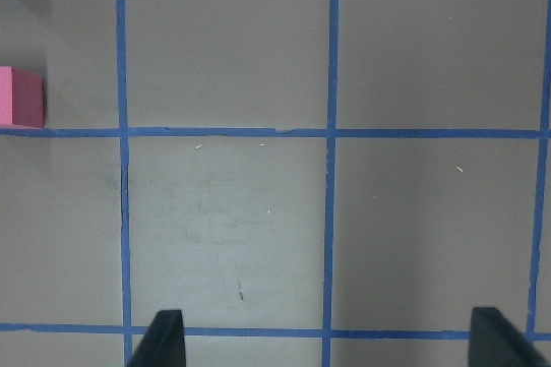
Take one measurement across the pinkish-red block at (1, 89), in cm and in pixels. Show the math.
Physical size ~ 6.0 cm
Edges: (1, 66), (1, 125)
Size in pixels = 125 - 66 = 59 px
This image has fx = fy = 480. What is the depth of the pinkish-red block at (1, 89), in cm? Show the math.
Distance = focal length * physical size / size in pixels = 480 * 6.0 / 59 = 48.8 cm
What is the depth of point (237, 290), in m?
0.562
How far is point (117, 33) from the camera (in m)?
0.533
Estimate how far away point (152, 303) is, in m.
0.566
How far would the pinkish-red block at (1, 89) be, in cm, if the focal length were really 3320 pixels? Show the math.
Distance = focal length * physical size / size in pixels = 3320 * 6.0 / 59 = 337.6 cm
